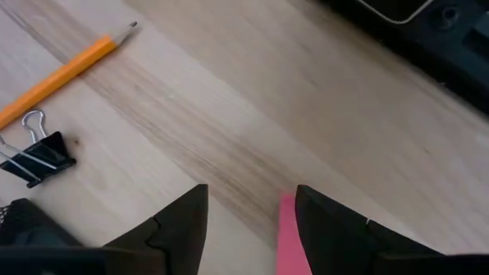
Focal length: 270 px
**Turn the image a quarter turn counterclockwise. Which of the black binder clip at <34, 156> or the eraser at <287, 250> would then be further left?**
The black binder clip.

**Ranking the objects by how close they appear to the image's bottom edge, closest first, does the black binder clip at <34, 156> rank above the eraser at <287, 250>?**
No.

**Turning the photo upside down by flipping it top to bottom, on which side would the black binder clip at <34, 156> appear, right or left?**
Left.

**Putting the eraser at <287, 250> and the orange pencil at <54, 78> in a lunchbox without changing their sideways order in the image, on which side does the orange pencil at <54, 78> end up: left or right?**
Left.

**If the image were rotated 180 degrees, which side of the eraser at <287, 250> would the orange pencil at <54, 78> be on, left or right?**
Right.

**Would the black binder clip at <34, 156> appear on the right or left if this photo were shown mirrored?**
Right.

